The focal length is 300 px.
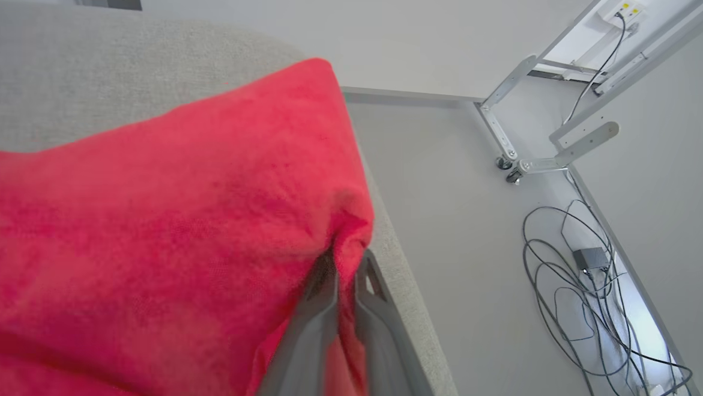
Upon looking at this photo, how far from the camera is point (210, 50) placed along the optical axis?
0.254 m

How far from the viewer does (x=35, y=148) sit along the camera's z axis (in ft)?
0.518

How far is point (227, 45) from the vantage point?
0.262m

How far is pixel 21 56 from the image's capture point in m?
0.186

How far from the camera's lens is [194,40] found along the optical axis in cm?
25.6

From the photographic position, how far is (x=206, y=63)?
0.806 ft

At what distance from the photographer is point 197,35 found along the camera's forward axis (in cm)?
25.9

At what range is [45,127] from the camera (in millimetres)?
166

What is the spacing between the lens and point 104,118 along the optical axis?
0.184m
